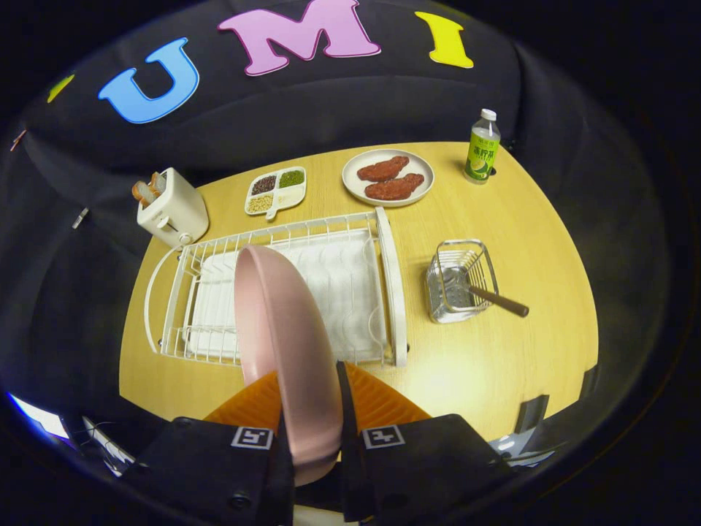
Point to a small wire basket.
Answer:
[460,281]

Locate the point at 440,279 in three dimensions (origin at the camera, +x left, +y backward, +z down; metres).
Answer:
(-0.116, -0.292, 0.023)

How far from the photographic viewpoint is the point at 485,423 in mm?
232

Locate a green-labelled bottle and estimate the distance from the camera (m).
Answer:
[483, 147], 0.373 m

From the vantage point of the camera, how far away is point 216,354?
1.146ft

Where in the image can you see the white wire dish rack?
[391, 292]

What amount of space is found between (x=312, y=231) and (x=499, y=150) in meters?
0.608

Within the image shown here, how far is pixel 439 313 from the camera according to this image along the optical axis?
0.307 metres

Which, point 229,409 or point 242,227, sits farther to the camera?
point 242,227

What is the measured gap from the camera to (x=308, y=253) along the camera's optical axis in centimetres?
42.5

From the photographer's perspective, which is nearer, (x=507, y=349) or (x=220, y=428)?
(x=220, y=428)

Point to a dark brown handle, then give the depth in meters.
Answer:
(499,300), 0.224 meters

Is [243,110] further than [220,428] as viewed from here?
Yes

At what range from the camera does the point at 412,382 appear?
0.293 meters

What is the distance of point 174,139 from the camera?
0.473 meters

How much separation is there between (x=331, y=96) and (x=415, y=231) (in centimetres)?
46.2

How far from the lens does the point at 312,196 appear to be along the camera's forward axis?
51.8 cm

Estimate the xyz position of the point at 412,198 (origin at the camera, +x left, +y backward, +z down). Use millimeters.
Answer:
(-123, -443, -144)

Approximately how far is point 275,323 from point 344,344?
275 mm

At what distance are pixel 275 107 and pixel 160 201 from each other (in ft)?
1.315

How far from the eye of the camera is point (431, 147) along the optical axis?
1.828ft

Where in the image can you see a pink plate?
[285,321]
